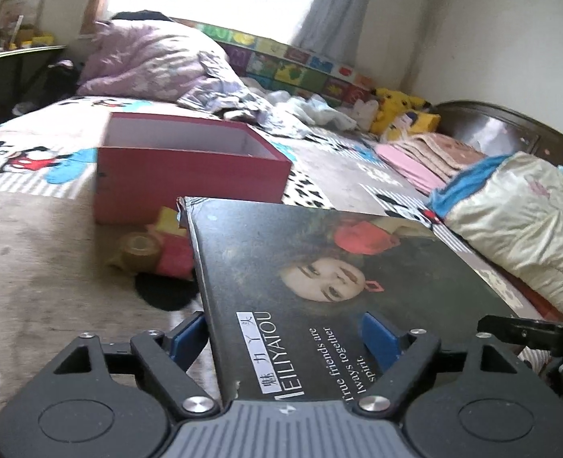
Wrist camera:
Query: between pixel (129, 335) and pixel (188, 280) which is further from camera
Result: pixel (188, 280)
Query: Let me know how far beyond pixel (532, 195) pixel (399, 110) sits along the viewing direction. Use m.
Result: 1.091 metres
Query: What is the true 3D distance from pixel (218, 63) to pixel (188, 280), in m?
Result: 1.253 metres
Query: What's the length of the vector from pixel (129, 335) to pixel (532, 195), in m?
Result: 0.983 metres
